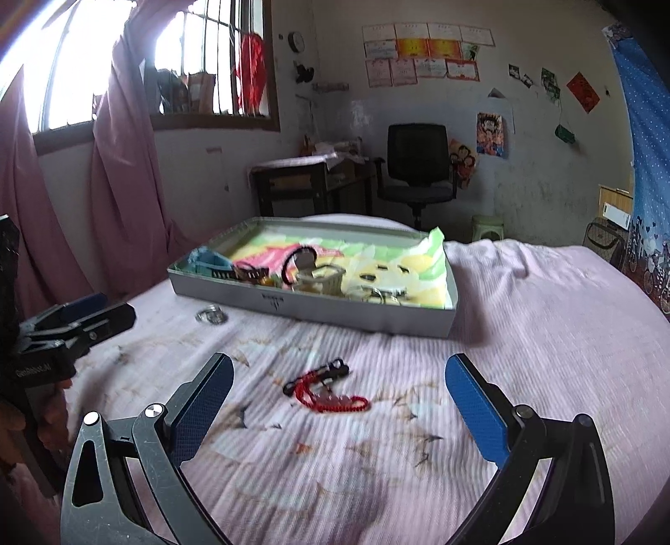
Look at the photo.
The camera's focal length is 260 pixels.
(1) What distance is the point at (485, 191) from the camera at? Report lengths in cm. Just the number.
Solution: 179.3
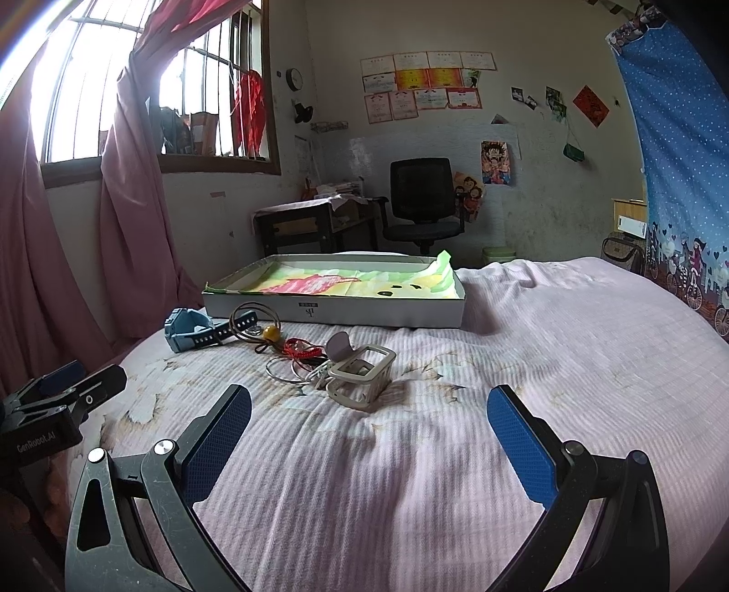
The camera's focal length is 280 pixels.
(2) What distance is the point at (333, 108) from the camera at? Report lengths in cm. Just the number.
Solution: 194.2
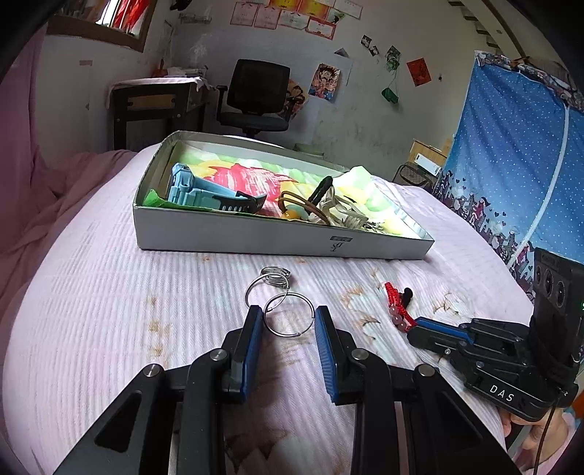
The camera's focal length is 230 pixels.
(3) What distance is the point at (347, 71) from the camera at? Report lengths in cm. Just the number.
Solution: 160.1
